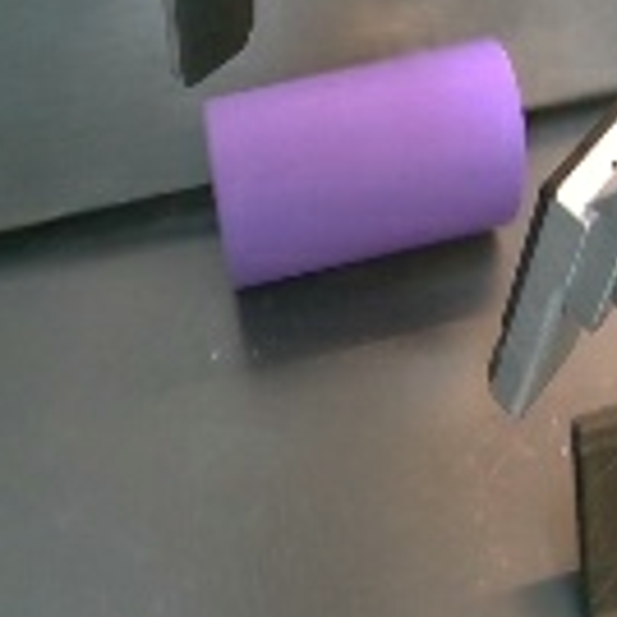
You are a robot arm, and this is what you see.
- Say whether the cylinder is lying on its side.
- Yes, it is.
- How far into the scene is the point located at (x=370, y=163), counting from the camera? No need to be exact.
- ~9 inches
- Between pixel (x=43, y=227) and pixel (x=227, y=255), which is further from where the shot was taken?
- pixel (x=43, y=227)
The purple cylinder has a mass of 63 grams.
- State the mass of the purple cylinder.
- The purple cylinder has a mass of 63 grams.
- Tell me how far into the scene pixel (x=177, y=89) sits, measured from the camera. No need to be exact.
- ~11 inches
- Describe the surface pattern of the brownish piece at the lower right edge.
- It has dark, streaky lines resembling wood grain.
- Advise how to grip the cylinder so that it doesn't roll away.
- Close the jaws evenly on opposite sides of it, and avoid nudging it from one side first.
